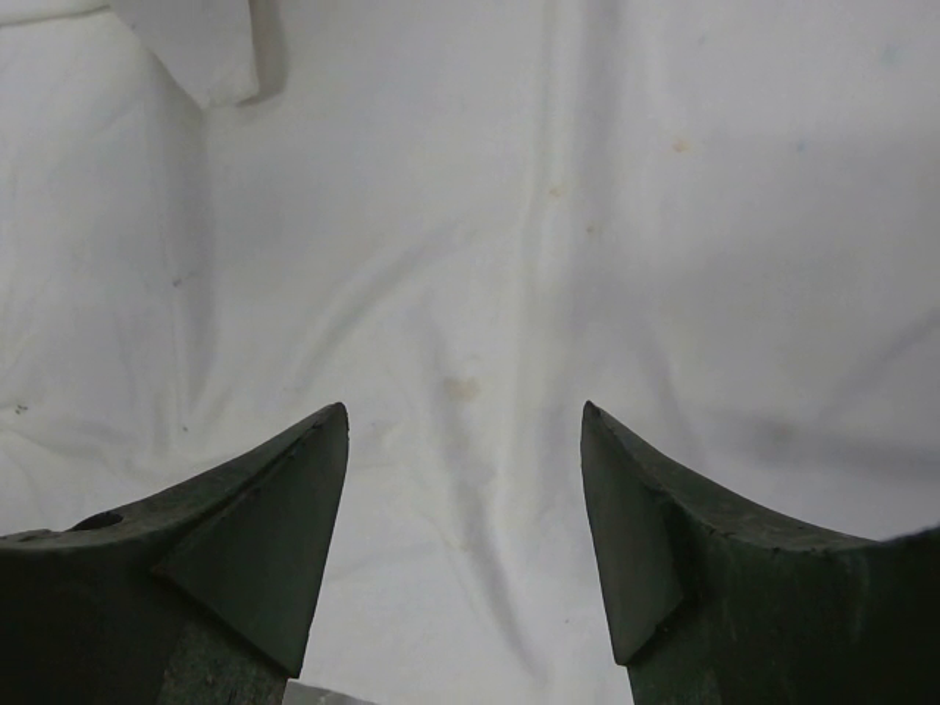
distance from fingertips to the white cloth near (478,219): 119 mm
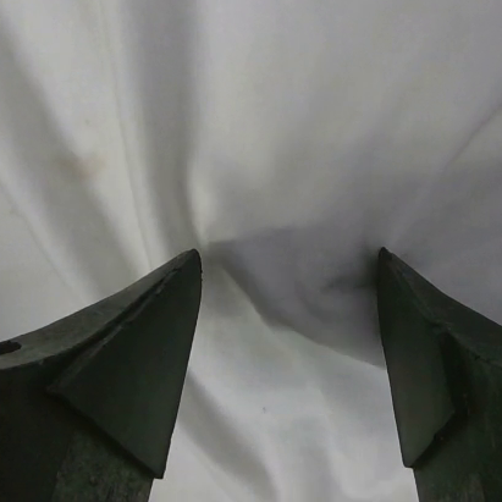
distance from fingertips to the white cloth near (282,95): 52 mm
